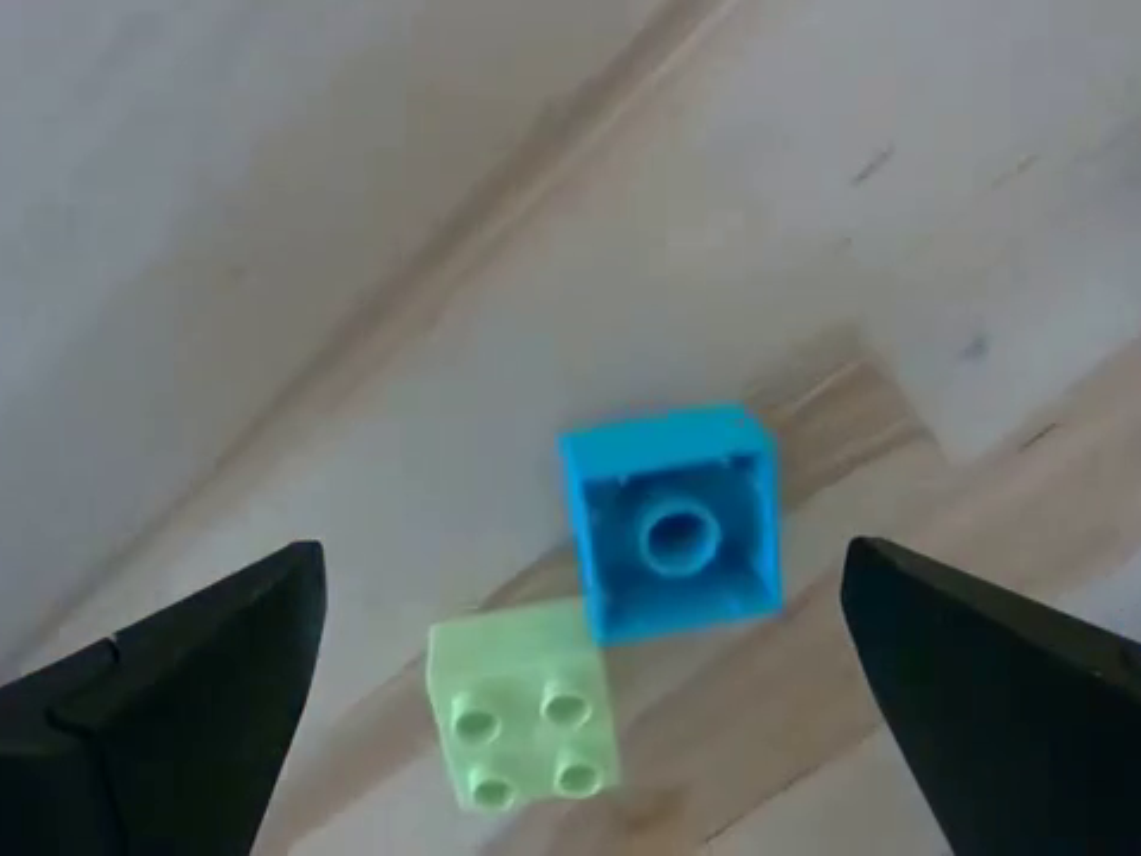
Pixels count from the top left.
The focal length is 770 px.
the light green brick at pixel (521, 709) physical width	3.2 cm
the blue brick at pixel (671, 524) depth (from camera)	12.8 cm
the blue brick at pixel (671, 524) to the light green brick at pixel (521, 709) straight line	4.4 cm
